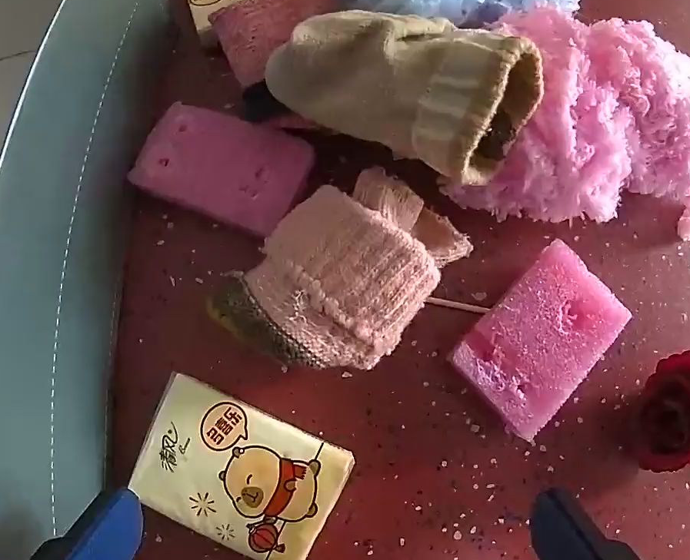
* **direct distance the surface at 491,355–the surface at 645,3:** 10 inches
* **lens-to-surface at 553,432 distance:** 6 inches
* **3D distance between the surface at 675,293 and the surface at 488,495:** 5 inches
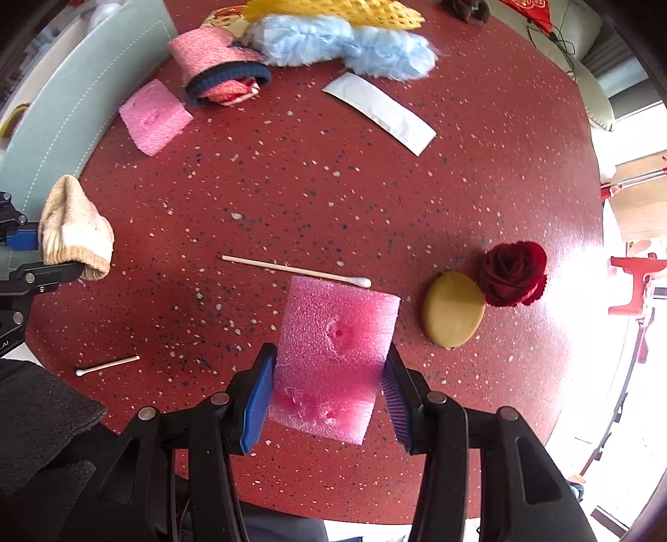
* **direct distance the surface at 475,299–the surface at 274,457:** 7 inches
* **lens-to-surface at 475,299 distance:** 6 inches
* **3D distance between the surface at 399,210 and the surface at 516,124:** 7 inches
